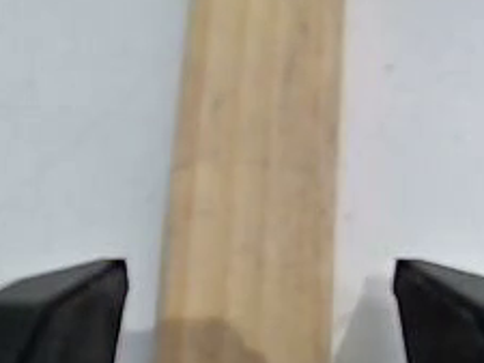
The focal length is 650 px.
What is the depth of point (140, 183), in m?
0.122
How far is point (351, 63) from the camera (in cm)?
12.1
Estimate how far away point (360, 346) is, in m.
0.110
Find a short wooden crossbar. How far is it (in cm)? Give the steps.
Position in the image: (252, 140)
Endpoints: (162, 260), (332, 266)
Apparent span = sqrt((332 - 162)**2 + (266 - 260)**2) = 170 px
Real span ~ 2.7 cm
Distance = focal length * real span / apparent span = 650 * 2.7 / 170 = 10.3 cm
